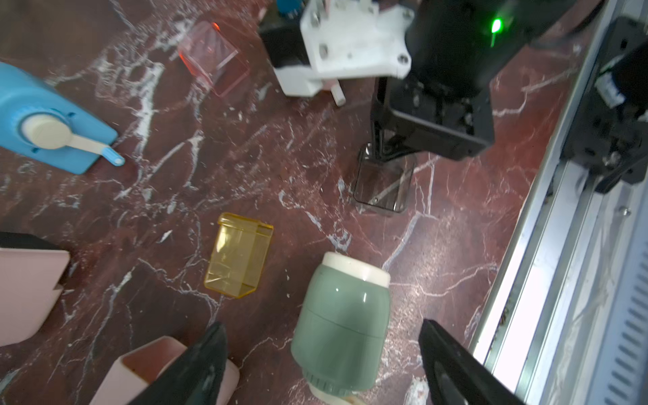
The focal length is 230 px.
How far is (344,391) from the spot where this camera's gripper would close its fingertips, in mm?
60

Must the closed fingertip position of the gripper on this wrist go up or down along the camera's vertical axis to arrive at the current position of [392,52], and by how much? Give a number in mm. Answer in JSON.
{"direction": "up", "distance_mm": 131}

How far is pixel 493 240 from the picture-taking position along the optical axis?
225 millimetres

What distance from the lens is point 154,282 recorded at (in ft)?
0.72

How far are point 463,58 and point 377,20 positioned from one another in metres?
0.06

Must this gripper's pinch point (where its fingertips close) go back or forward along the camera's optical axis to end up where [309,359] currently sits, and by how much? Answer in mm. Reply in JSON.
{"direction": "forward", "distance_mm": 36}

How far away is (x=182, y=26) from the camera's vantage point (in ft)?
0.96

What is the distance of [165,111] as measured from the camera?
264 millimetres

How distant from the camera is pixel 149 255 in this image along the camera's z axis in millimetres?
226

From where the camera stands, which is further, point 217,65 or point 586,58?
point 586,58

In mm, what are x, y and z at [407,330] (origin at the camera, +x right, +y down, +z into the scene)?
(76, 110, 207)

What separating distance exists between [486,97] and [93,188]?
36.7 cm

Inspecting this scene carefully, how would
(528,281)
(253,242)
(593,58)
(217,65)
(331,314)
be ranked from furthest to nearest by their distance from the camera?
(593,58) → (217,65) → (528,281) → (253,242) → (331,314)

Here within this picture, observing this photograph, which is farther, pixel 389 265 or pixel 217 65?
pixel 217 65

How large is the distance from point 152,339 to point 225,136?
199 mm

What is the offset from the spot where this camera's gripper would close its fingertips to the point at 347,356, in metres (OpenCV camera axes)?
(0.013, 0.031, 0.032)

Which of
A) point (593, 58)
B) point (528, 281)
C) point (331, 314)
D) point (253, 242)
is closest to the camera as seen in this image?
point (331, 314)

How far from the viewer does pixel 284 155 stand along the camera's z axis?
0.25m

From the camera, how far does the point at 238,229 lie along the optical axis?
18.5 centimetres

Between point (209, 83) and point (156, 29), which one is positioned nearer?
point (209, 83)

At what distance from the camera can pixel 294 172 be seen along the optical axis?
0.24 m

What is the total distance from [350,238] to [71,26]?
443mm

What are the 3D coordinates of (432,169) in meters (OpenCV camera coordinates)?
(0.117, -0.032, 0.243)

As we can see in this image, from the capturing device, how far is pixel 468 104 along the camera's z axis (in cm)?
13.6

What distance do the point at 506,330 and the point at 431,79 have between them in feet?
0.71

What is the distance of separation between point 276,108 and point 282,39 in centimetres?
12.0

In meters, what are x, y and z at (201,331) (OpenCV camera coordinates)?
(-0.112, 0.113, 0.210)
